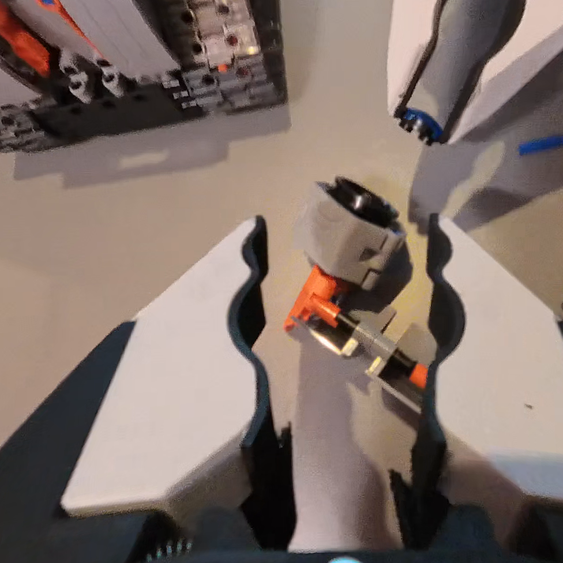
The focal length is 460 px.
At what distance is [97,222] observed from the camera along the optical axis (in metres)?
0.256

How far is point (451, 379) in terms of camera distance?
7.6 cm

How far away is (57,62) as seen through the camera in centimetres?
22.5

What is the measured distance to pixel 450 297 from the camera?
94mm

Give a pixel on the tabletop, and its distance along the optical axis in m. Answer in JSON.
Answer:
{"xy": [95, 253], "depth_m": 0.252}

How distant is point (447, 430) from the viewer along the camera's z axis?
0.068m

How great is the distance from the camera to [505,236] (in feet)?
0.634

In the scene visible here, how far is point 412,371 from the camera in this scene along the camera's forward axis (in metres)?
0.163
